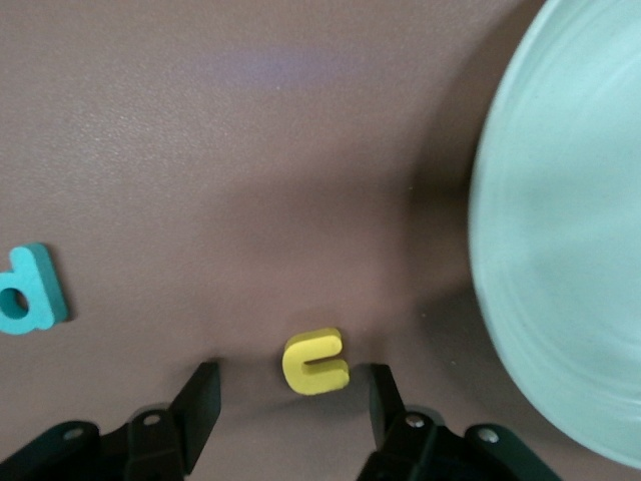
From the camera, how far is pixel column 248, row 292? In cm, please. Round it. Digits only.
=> 15
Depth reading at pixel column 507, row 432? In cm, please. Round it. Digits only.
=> 11
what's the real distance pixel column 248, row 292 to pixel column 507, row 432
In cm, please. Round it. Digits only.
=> 10
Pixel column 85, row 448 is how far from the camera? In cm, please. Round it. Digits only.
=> 10
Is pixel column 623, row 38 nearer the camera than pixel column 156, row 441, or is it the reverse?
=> pixel column 156, row 441
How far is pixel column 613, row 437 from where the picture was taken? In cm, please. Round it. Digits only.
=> 14
